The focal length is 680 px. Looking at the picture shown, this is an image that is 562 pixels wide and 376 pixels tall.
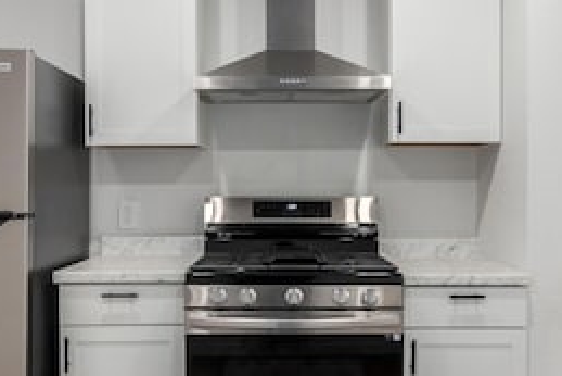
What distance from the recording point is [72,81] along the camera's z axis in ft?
9.52

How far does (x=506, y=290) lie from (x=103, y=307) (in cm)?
153

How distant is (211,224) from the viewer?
3.11 m

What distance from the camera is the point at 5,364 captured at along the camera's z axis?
2.39 m

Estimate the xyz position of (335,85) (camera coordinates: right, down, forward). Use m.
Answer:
(0.22, -0.41, 2.71)

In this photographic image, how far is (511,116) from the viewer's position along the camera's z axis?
2.76 m

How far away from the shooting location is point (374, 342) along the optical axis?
97.0 inches

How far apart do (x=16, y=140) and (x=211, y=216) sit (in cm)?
101

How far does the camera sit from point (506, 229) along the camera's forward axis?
281 centimetres

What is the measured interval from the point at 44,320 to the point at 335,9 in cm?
188

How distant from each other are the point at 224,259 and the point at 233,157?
1.86ft

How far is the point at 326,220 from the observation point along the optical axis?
3117 mm

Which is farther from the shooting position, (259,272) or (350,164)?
(350,164)

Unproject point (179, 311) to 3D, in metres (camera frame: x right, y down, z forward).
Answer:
(-0.39, 0.47, 2.63)

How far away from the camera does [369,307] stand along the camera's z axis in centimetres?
247

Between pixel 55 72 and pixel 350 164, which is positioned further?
pixel 350 164

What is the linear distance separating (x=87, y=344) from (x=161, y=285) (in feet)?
1.17

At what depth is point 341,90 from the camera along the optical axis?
2.73 metres

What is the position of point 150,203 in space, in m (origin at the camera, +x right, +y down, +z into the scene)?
(-0.61, 0.07, 3.24)

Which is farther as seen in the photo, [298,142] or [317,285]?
[298,142]

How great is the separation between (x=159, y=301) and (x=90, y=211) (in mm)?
799
